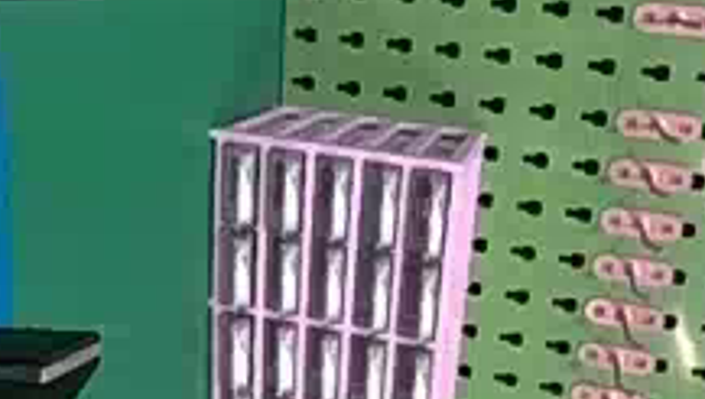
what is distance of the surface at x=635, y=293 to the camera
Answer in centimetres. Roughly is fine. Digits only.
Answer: 70
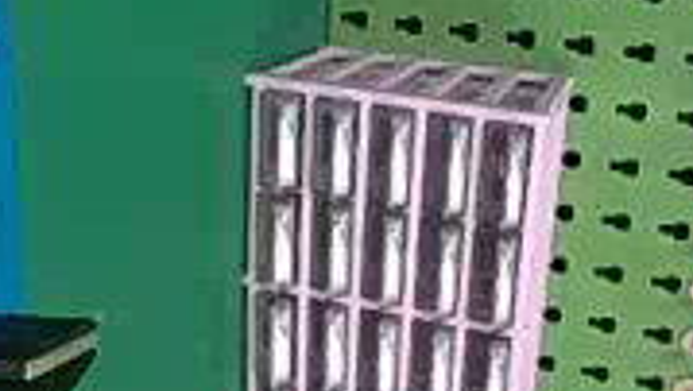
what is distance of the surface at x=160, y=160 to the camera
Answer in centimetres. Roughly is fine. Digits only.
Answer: 55
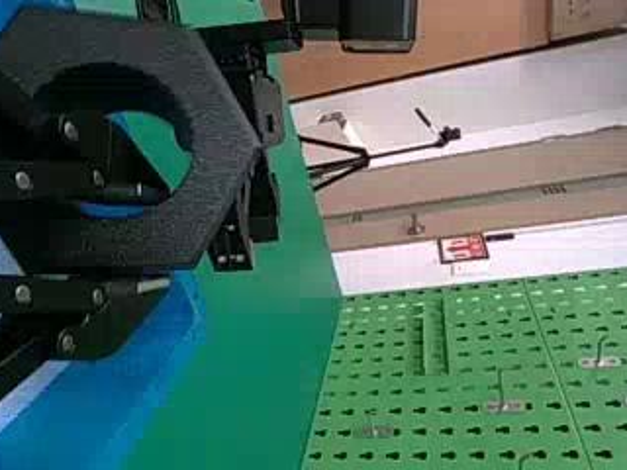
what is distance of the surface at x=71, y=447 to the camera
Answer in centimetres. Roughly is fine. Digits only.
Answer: 28
